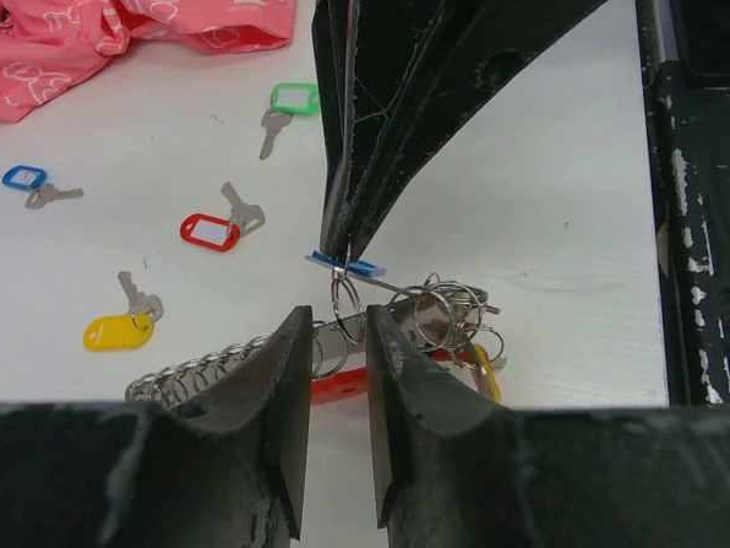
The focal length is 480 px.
If the aim is to nudge the green tag seen at <290, 97> so it ends up further from the yellow-tagged key seen at <113, 332>, should the gripper contact the green tag seen at <290, 97> on its right or left side from the camera's perspective?
=> left
Measuring each object's horizontal distance from the right edge of the image, which is farther, the yellow-tagged key seen at <113, 332> or the green tag seen at <290, 97>?
=> the yellow-tagged key
If I poke the red-tagged key seen at <203, 229> on its left side, will it slide toward the centre of the photo?
=> yes
With the least rotation, the arm should get the red-tagged key seen at <203, 229> off the edge of the image. Should the camera yaw left or right?
=> right
